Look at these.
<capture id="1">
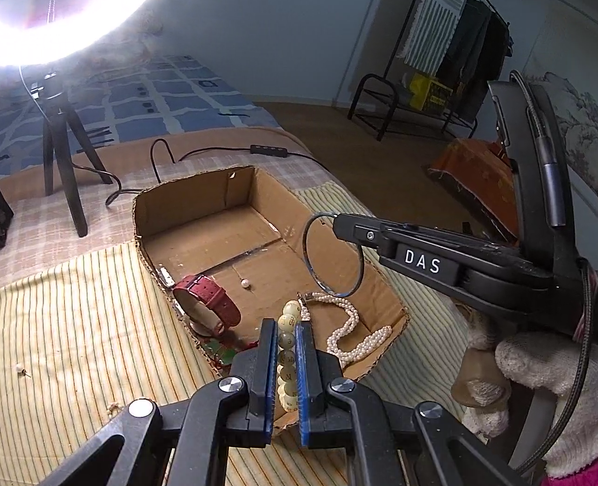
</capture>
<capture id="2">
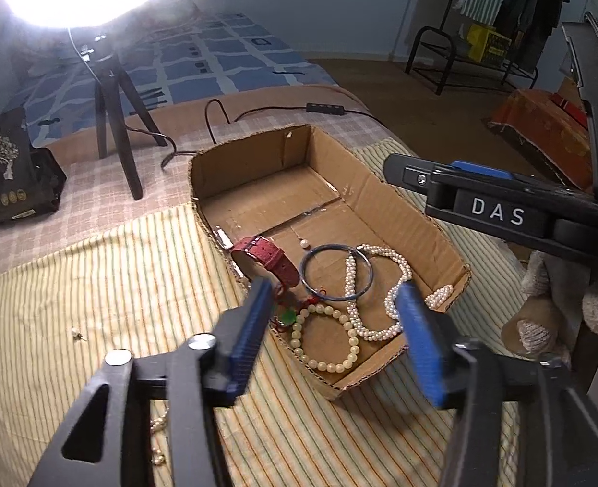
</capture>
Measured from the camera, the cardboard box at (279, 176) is 0.365 metres away.
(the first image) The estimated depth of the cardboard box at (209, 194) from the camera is 0.334 metres.
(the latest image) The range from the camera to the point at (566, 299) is 0.098 metres.
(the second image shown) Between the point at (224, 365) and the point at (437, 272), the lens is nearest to the point at (224, 365).
